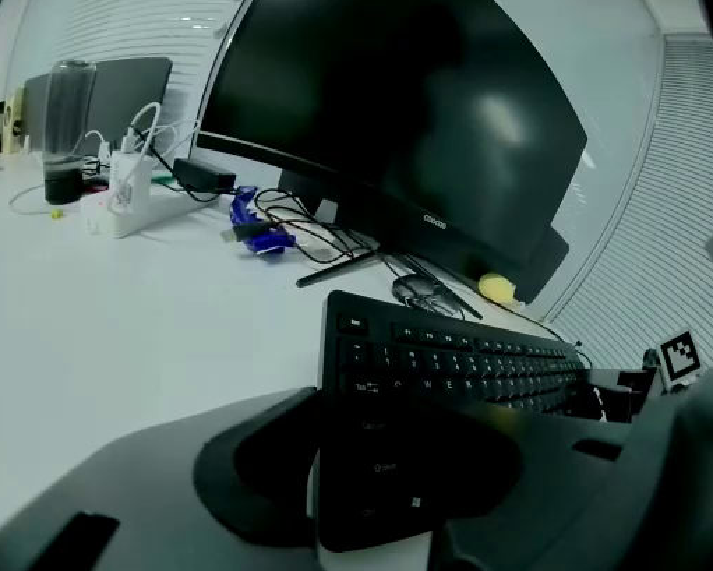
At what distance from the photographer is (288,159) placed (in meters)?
0.196

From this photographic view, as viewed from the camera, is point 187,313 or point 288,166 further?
point 288,166

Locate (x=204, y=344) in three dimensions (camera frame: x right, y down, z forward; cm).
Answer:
(-10.9, 4.2, 13.0)

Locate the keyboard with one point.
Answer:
(462,360)

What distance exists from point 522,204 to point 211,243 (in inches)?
19.30

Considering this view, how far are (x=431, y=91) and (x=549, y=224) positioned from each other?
1.281 ft

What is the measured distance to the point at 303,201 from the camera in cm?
38.6

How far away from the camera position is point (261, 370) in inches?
5.35

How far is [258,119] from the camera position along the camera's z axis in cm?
16.7

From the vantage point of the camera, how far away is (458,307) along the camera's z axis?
0.988 ft

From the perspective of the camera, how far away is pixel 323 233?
27.6cm

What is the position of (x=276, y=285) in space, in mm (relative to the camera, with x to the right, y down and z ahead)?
(-83, 0, 212)

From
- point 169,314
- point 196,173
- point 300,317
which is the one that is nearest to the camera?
point 169,314

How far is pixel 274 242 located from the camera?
219 mm

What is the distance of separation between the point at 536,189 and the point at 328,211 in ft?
1.323

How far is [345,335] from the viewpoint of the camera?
10.8 cm

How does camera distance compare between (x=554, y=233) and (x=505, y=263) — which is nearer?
(x=505, y=263)

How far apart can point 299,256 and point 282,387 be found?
181 millimetres
